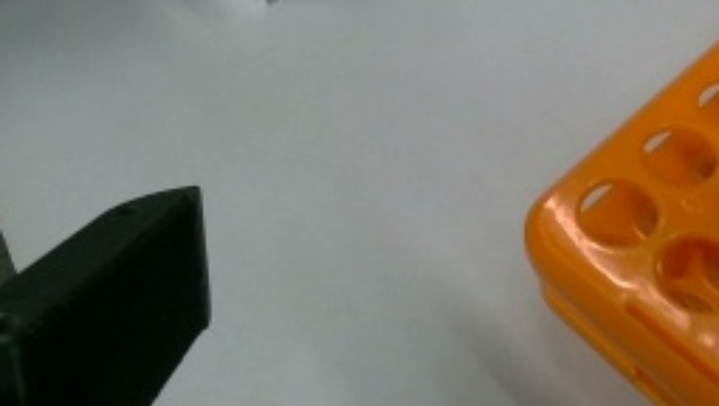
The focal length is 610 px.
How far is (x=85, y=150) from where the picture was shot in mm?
284

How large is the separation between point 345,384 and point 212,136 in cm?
12.7

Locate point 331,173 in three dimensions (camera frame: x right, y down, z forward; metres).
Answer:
(-0.010, -0.012, 0.237)

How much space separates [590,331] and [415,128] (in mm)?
111

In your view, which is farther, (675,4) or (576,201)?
(675,4)

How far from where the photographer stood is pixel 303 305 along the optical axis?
8.22 inches

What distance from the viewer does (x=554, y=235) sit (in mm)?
141

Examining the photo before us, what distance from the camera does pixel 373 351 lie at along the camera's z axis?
19.2 cm

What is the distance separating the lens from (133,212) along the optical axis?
0.277 feet

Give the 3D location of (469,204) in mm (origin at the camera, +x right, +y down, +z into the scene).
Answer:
(39, 0, 210)

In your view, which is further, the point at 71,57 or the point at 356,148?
the point at 71,57

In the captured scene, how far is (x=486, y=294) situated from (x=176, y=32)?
0.216 meters

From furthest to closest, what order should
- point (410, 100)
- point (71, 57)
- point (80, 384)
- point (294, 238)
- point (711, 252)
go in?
point (71, 57)
point (410, 100)
point (294, 238)
point (711, 252)
point (80, 384)

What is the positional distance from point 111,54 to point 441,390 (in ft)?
0.799

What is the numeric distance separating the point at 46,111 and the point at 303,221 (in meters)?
0.161

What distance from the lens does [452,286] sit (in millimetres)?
196

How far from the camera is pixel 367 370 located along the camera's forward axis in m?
0.190

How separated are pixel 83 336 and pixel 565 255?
0.104 meters

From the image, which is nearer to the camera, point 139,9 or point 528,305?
point 528,305

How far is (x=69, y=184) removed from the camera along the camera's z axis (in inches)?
10.82

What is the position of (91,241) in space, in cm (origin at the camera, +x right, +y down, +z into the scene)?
(-3.1, 0.4, 7.7)

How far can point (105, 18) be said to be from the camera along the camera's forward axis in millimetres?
343

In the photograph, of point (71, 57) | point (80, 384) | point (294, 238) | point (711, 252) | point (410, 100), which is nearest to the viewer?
point (80, 384)
